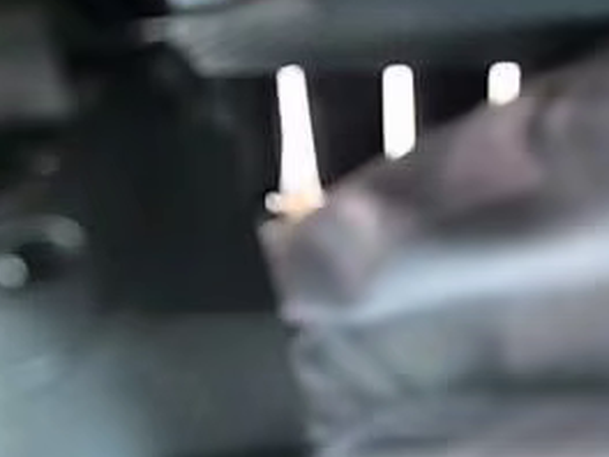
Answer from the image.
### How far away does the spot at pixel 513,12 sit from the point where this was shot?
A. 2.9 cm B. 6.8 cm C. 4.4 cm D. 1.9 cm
B

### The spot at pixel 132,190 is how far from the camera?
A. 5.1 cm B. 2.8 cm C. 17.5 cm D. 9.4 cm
A

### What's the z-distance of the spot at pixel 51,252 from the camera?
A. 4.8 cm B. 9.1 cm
A

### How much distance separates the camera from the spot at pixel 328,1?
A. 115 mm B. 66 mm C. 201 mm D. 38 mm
B

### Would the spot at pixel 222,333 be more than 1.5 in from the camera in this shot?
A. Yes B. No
A

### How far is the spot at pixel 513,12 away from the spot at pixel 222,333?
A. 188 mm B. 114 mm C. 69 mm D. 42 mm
D

